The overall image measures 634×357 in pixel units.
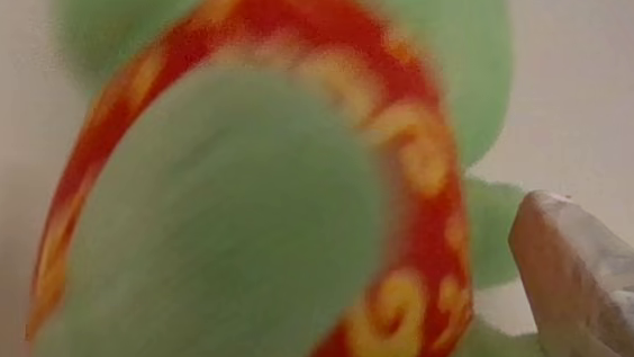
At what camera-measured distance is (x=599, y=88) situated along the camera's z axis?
308mm

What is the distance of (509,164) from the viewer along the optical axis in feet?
0.828

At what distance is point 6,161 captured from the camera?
17.7 cm

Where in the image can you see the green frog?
(264, 287)

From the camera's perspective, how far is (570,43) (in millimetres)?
325
